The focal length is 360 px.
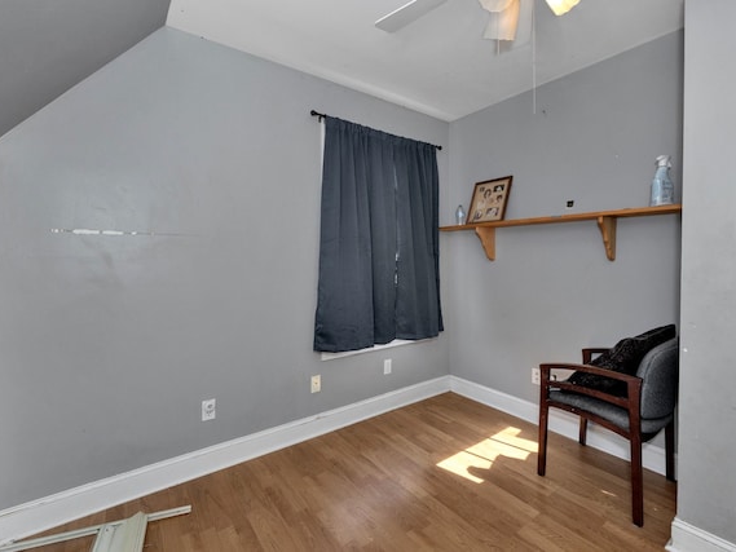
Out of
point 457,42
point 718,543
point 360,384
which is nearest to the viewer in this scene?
point 718,543

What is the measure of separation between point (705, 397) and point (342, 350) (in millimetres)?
1860

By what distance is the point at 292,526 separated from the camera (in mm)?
1675

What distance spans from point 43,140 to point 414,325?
8.30 ft

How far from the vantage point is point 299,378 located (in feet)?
7.95

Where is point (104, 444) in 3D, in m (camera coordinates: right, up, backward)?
(-1.31, -0.83, -1.75)

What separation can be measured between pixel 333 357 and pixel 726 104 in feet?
7.69

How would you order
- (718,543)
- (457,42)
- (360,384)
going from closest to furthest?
(718,543) → (457,42) → (360,384)

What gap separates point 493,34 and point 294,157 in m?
1.29

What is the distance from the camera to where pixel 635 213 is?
209 cm

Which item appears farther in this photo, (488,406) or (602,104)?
(488,406)

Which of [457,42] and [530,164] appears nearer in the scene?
[457,42]

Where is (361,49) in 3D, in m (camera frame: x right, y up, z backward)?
(-0.04, 1.34, -2.15)

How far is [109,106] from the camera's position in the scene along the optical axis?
1.73m

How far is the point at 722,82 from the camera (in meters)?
1.47

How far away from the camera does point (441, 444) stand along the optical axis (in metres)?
2.43

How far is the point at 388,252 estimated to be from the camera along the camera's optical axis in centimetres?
283

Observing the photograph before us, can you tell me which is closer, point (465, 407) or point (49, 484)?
point (49, 484)

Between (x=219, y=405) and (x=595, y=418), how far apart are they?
2.03 metres

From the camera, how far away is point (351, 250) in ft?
8.47

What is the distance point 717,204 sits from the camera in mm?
1496

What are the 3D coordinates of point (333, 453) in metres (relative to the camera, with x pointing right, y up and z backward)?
(-0.22, -1.12, -2.30)

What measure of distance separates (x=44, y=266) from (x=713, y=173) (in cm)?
287
